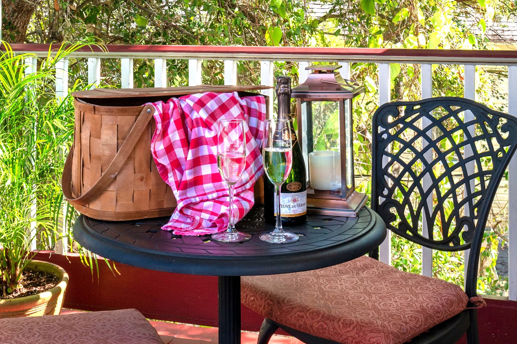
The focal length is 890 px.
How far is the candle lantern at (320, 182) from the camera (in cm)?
197.1
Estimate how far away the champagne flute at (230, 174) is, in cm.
174.9
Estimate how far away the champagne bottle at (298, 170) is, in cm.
182.9
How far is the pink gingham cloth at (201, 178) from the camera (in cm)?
177.1
